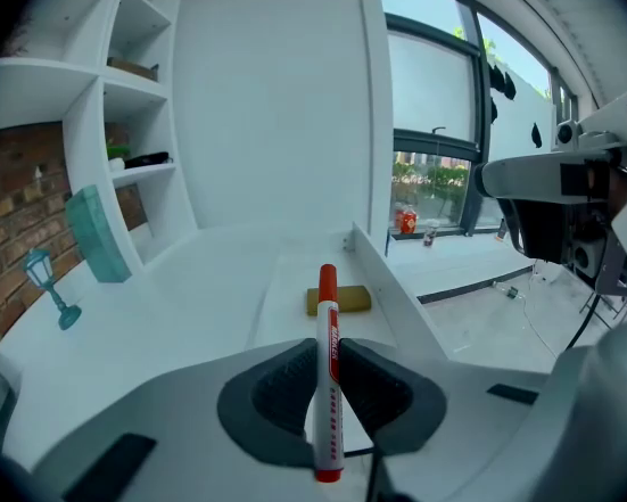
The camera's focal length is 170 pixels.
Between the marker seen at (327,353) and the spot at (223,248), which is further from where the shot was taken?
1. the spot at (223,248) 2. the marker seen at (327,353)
1
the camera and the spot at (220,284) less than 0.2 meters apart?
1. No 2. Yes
1
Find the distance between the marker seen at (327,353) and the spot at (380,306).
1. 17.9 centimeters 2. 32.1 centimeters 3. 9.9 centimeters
2
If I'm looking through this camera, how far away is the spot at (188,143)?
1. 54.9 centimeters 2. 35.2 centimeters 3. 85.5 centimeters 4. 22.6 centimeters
1
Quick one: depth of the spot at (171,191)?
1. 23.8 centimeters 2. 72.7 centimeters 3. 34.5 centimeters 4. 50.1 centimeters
4
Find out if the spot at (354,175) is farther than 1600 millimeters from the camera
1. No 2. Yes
1
